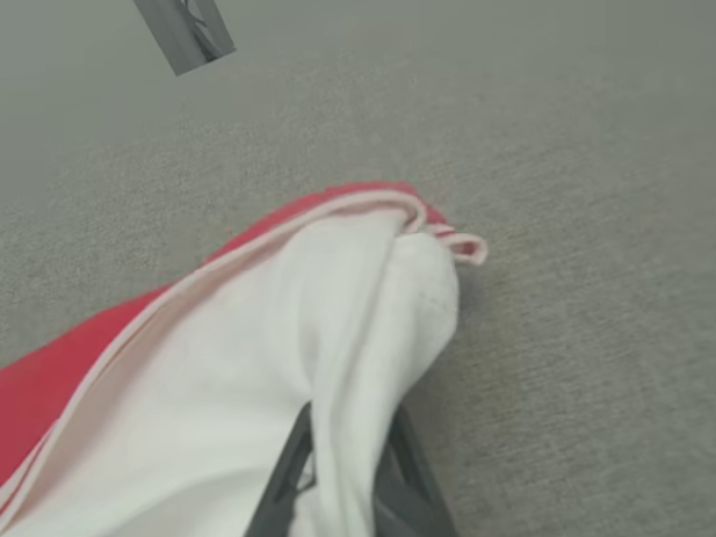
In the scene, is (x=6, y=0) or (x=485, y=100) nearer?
(x=485, y=100)

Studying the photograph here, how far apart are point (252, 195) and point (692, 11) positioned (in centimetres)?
16.8

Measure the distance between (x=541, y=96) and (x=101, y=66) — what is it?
554mm

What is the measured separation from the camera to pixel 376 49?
10.65 inches

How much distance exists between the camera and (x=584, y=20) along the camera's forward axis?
232mm

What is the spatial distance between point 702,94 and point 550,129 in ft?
0.147

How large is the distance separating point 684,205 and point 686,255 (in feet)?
0.057

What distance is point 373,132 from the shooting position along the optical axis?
216mm

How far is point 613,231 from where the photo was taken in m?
0.151

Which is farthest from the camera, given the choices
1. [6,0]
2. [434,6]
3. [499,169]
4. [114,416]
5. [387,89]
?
[6,0]

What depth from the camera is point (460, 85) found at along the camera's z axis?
222 mm

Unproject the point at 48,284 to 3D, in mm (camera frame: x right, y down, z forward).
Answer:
(-114, 6, 207)

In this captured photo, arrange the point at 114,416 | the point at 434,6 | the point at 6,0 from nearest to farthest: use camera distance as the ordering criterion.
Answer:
the point at 114,416 → the point at 434,6 → the point at 6,0

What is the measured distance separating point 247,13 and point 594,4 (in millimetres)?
463

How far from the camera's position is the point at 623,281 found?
5.51 inches

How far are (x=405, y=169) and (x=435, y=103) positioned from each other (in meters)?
0.038

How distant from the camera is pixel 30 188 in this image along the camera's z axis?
0.280 metres

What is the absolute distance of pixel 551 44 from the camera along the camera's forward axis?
0.224m

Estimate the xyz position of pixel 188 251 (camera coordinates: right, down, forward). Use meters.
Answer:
(-0.057, -0.006, 0.194)

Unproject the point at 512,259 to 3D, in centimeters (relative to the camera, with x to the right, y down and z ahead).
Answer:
(4.1, -0.2, 15.5)

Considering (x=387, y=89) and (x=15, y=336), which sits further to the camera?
(x=387, y=89)

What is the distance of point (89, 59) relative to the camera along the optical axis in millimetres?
616

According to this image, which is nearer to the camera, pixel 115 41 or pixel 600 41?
pixel 600 41
